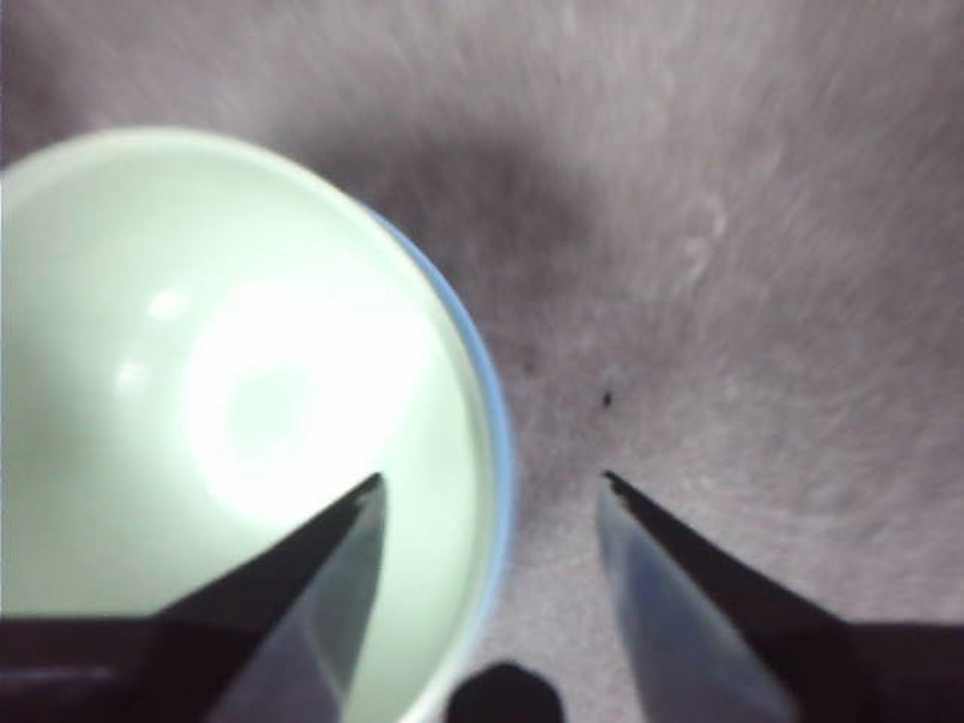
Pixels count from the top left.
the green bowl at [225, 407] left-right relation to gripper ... left
